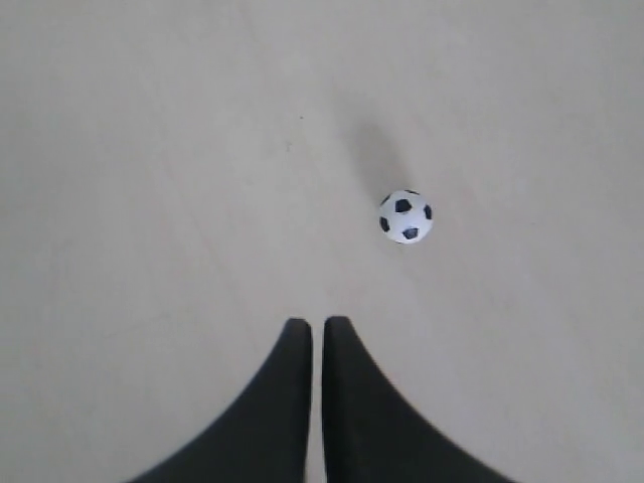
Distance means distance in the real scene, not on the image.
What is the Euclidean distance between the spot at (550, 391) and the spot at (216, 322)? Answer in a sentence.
The direct distance between the spot at (550, 391) and the spot at (216, 322) works out to 8.7 in.
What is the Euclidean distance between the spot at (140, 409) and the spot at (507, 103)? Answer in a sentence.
The direct distance between the spot at (140, 409) and the spot at (507, 103) works out to 13.1 in.
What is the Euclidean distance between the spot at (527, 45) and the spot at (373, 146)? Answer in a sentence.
The direct distance between the spot at (527, 45) and the spot at (373, 146) works out to 5.3 in.
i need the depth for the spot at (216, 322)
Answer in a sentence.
The depth of the spot at (216, 322) is 13.7 in.
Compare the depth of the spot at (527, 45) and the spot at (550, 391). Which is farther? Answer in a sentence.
Of the spot at (527, 45) and the spot at (550, 391), the one farther from the camera is the spot at (527, 45).
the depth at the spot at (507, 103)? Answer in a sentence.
From the viewpoint of this photo, the spot at (507, 103) is 14.0 in away.
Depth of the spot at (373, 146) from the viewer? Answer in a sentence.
Seen from the camera, the spot at (373, 146) lies at a depth of 14.2 in.
